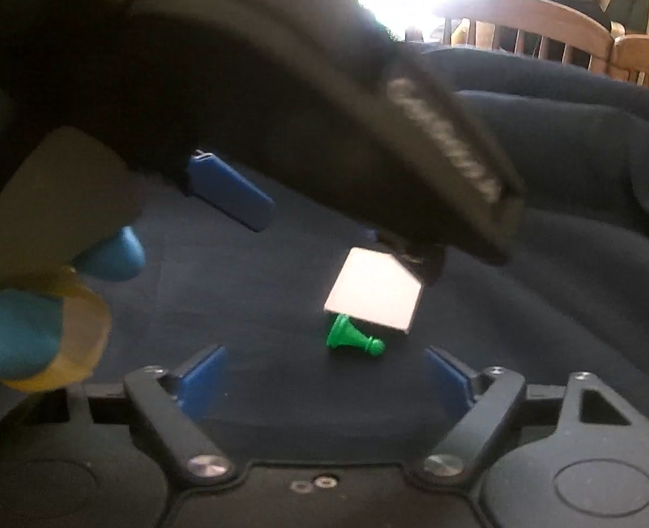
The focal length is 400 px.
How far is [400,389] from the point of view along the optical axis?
16.8 centimetres

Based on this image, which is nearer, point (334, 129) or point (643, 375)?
point (334, 129)

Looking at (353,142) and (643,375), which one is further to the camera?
(643,375)

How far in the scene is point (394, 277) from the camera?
196 mm

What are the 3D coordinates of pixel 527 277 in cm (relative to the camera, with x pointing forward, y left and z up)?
(19.0, -10.6, -0.7)

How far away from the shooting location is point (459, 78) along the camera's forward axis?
0.831ft

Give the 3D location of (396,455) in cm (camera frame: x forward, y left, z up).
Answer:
(14.8, -2.9, -7.8)

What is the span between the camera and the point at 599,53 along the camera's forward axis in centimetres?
53.9

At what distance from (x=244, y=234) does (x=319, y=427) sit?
131 millimetres

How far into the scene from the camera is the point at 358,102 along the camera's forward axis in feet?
0.170

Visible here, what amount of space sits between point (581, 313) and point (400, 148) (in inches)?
6.57

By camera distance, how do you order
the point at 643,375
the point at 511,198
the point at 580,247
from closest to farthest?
the point at 511,198 < the point at 643,375 < the point at 580,247

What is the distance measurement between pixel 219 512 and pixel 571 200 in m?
0.244

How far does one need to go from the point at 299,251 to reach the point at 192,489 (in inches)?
7.21

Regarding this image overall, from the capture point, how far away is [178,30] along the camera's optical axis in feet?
0.135

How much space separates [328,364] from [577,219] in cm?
16.5

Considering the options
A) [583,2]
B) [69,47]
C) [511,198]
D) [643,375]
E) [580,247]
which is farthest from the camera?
[583,2]

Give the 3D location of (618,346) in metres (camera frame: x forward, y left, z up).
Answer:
(0.152, -0.142, -0.041)

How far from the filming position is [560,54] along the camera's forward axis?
63.8cm

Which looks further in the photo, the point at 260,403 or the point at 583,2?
the point at 583,2

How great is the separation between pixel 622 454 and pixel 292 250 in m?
0.199

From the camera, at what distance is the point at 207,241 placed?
246 millimetres

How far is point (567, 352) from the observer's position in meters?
0.159
